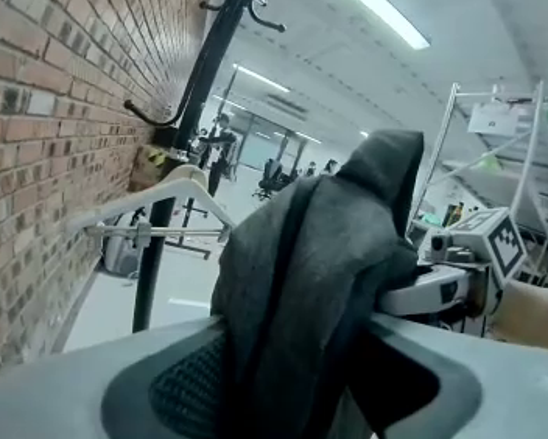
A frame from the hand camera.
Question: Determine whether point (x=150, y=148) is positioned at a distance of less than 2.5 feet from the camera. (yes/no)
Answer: No.

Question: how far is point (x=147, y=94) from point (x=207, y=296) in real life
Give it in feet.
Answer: About 4.9 feet.

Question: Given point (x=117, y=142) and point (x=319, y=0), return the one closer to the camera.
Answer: Point (x=117, y=142).

